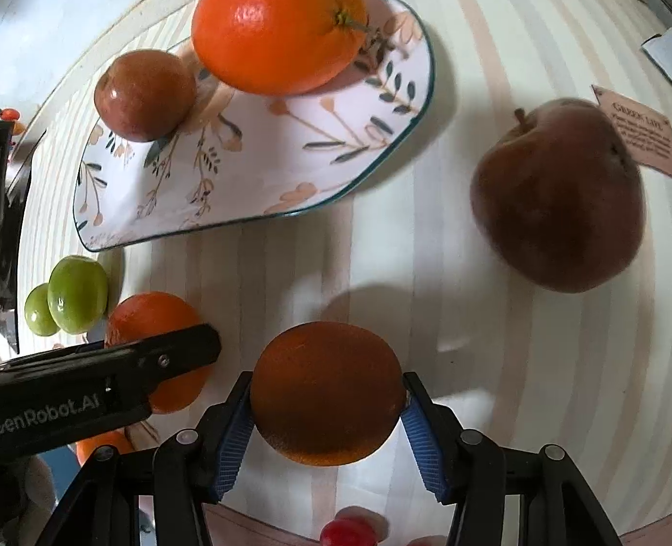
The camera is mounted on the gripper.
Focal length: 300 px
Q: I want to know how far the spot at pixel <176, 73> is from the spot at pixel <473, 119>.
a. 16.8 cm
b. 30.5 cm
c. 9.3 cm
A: a
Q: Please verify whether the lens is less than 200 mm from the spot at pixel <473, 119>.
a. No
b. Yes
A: b
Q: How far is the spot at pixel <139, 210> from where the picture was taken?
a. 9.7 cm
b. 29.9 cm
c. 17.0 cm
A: c
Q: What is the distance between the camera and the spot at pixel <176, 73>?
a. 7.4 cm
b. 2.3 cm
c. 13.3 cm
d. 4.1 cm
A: c
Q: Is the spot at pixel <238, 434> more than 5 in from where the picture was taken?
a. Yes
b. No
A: b
